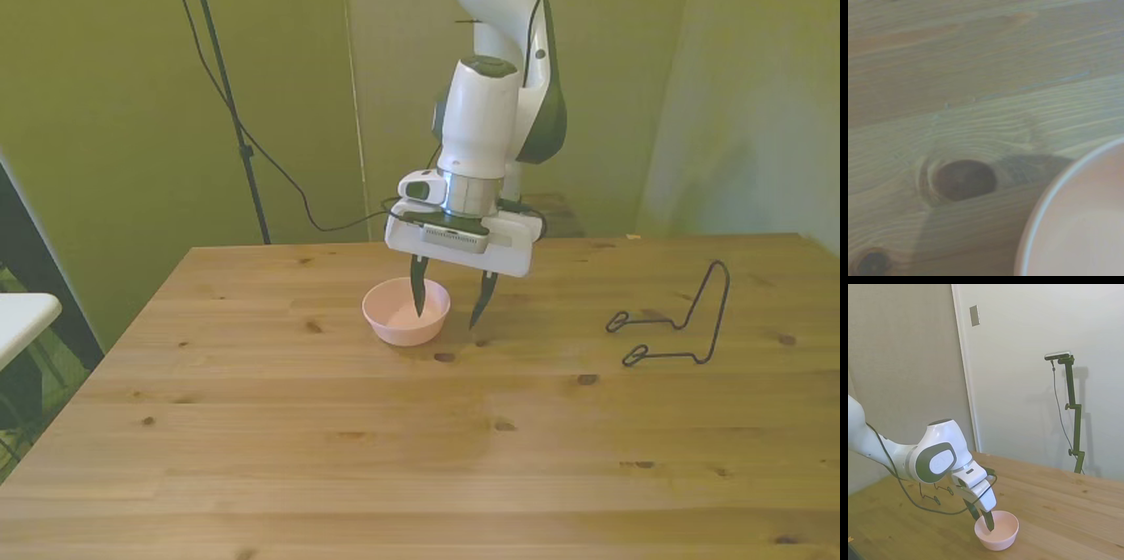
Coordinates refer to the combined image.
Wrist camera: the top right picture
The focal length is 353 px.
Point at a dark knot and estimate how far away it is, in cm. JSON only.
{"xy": [963, 179], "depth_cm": 17.7}
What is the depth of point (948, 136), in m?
0.18
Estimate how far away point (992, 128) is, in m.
0.18
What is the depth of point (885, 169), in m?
0.17
